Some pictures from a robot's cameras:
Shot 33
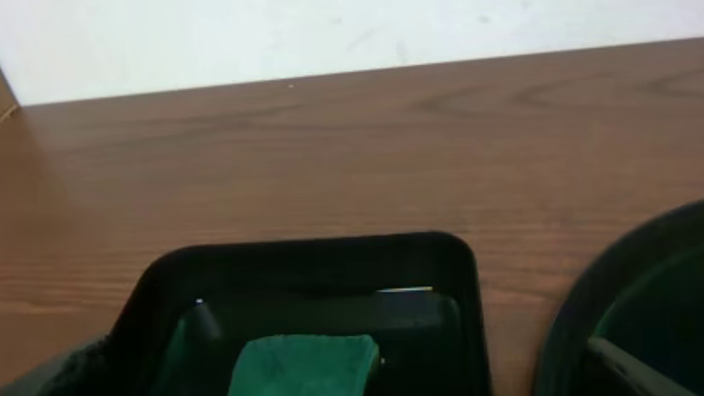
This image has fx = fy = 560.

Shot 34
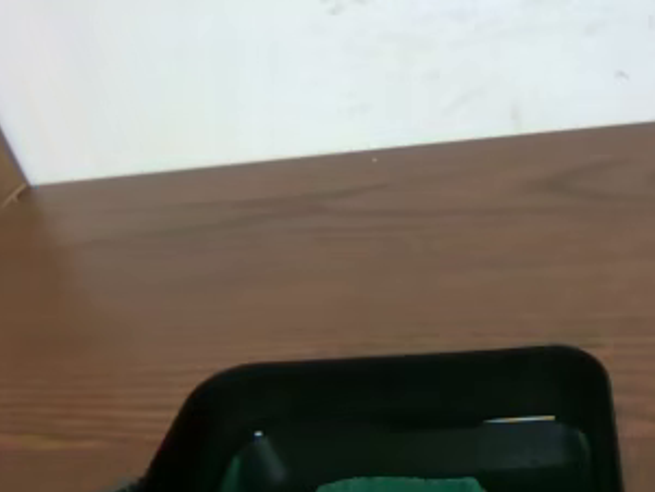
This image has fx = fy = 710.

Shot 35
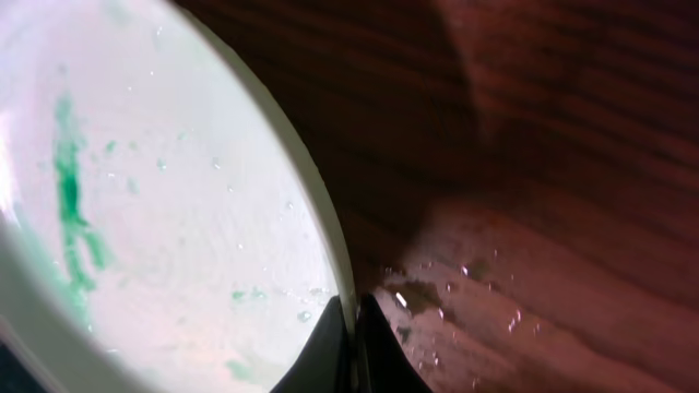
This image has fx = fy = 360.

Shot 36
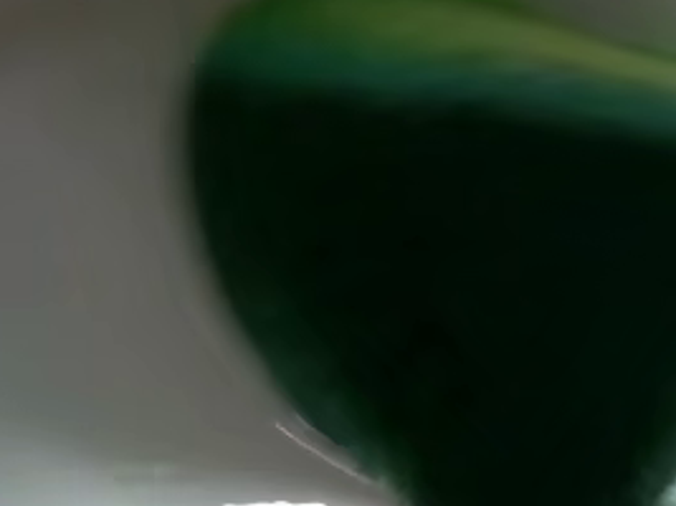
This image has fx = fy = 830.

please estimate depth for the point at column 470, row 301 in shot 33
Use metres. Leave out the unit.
0.299
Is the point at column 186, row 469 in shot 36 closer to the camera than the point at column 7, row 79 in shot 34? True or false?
true
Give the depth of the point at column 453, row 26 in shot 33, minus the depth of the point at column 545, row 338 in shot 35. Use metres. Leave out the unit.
0.448
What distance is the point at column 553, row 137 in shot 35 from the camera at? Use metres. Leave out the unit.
0.100
